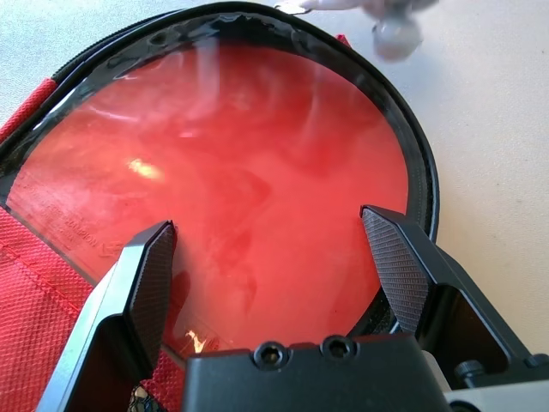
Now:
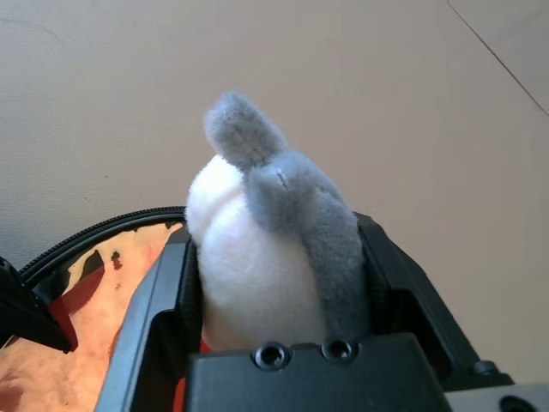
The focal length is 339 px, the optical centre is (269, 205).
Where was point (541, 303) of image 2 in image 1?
out of view
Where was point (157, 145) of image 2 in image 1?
out of view
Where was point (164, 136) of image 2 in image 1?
out of view
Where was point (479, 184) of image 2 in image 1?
out of view
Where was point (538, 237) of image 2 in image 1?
out of view
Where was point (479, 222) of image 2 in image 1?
out of view
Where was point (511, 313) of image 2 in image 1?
out of view
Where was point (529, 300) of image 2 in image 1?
out of view
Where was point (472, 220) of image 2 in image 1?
out of view
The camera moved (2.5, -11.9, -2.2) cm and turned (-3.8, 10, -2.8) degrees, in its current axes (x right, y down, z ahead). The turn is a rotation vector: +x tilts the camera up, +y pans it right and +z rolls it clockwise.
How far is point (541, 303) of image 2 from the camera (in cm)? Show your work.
In image 1: out of view, so can't triangulate
Depth ≈ 22.4 cm
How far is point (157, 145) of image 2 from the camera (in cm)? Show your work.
In image 1: out of view, so can't triangulate
Depth ≈ 20.3 cm
